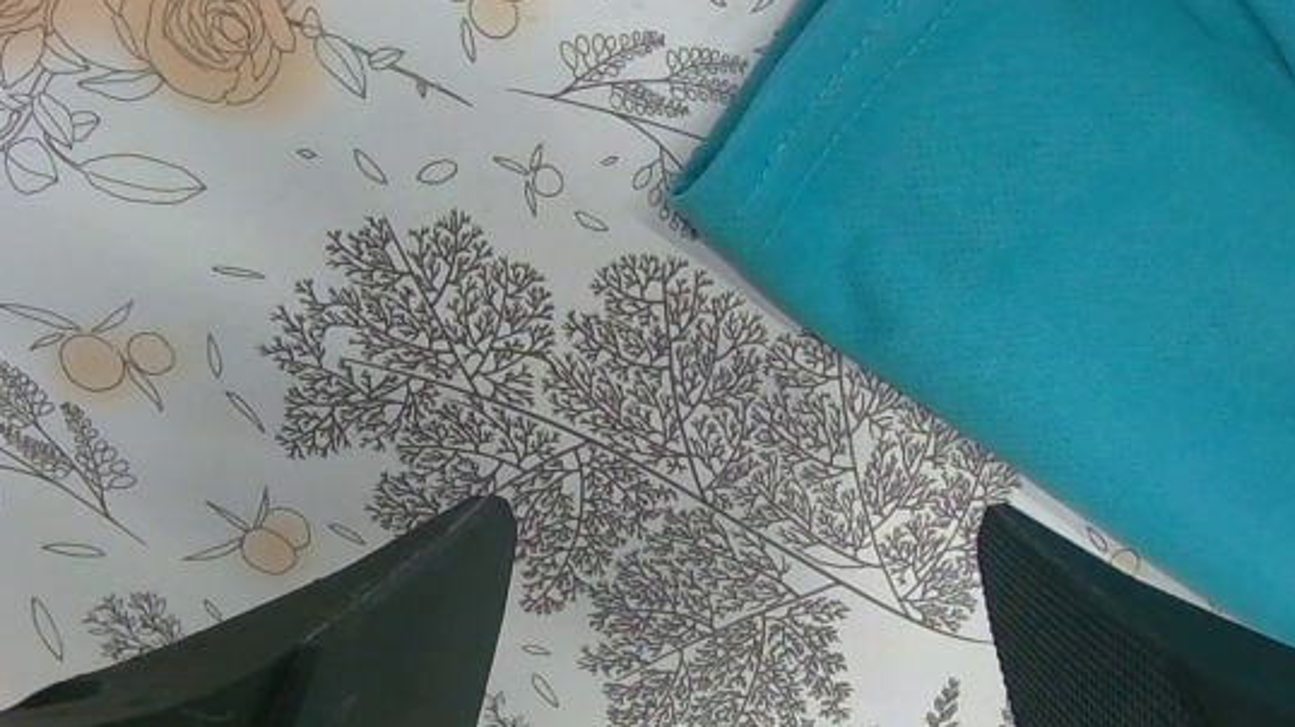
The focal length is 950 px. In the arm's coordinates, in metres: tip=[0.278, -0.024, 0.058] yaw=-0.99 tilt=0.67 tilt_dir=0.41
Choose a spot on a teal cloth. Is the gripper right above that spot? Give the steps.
Teal cloth: pixel (1132, 143)
Spot straight below the gripper: (710, 450)
Error right in the image ≈ 0.082 m
Error up in the image ≈ 0.061 m
Image right, in the arm's axes = (cos(yaw), sin(yaw)) = (cos(-0.99), sin(-0.99)) = (0.549, -0.836)
Image up, in the arm's axes = (-sin(yaw), cos(yaw)) = (0.836, 0.549)
Move = error right × image right + error up × image up = 0.082 × (0.549, -0.836) + 0.061 × (0.836, 0.549) = (0.096, -0.035) m
New position = tip + move = (0.278, -0.024) + (0.096, -0.035) = (0.374, -0.059) m
Distance to move = √(0.096² + (-0.035)²) = 0.102 m
Lined up (within 0.02 m)? 0.102 ≥ 0.02, so no
